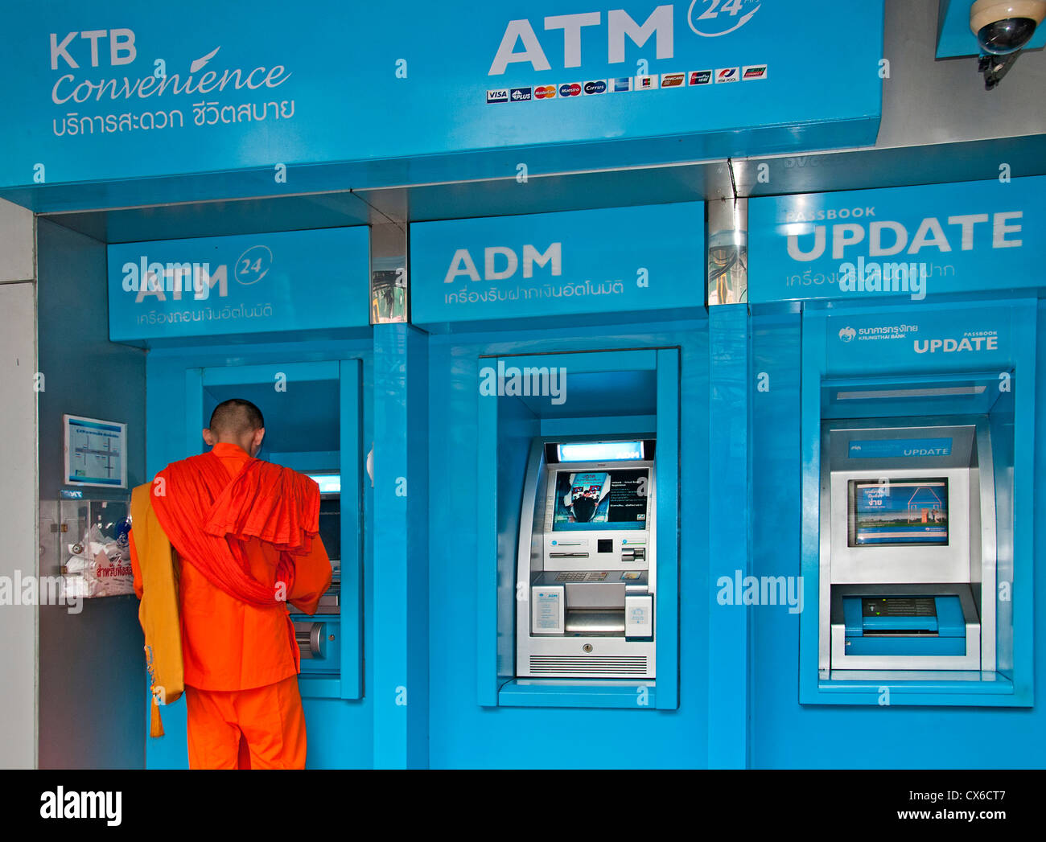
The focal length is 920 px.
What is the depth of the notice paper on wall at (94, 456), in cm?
392.6
